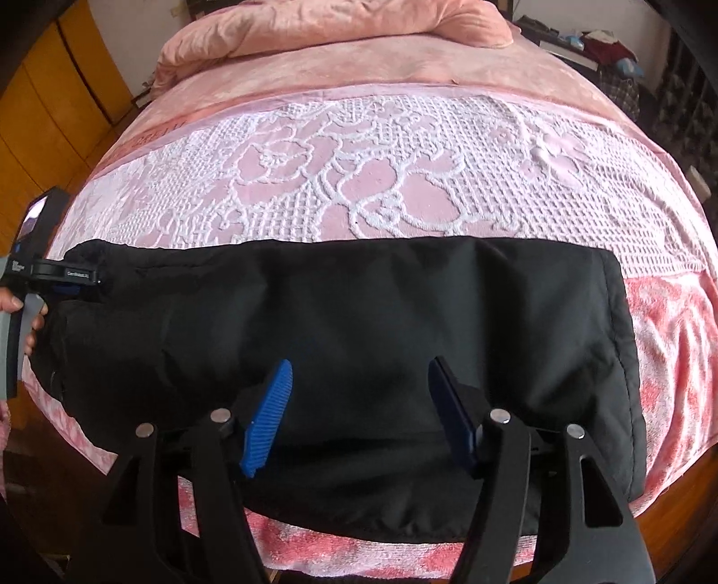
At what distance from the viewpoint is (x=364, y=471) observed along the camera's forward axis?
12.1 centimetres

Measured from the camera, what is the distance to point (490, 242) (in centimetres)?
16.8

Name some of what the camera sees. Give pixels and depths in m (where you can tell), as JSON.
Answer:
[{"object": "bed", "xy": [404, 179], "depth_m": 0.242}, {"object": "crumpled pink quilt", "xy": [337, 32]}]

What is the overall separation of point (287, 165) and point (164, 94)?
108.2 cm

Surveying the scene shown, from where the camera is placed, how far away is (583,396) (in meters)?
0.12

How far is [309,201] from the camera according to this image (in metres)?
0.25

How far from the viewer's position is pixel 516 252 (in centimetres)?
16.1

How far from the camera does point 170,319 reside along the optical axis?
0.15 metres

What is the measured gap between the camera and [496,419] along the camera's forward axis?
0.237 feet

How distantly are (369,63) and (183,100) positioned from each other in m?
0.54

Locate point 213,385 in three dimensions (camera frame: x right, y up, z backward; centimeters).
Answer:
(-8.2, -5.0, -13.6)

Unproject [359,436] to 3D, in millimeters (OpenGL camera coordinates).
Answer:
(0, -71, -127)

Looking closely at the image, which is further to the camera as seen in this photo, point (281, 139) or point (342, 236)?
point (281, 139)

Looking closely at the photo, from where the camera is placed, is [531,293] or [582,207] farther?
[582,207]

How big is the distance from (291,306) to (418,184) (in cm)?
16.6

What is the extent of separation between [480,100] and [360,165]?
23.1cm

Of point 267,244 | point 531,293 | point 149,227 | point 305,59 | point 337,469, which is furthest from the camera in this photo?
point 305,59

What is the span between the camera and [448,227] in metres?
0.21
